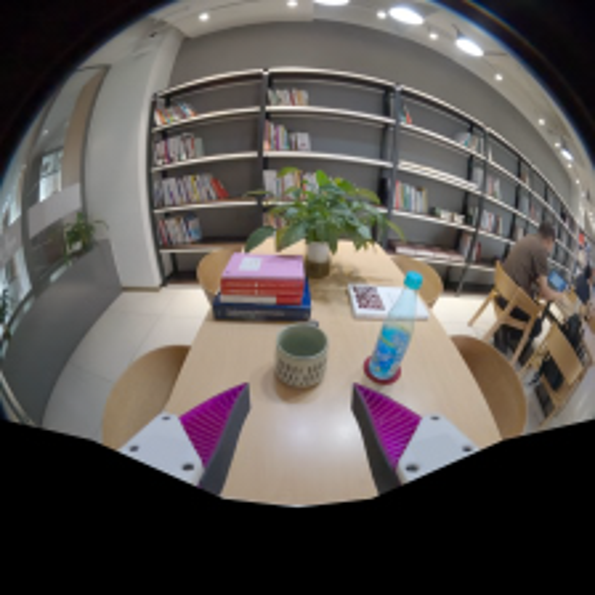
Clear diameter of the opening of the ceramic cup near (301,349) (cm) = 8.9
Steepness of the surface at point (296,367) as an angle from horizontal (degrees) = 87
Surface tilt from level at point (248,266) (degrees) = 1
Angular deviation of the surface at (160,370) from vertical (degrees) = 22
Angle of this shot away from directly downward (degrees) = 58
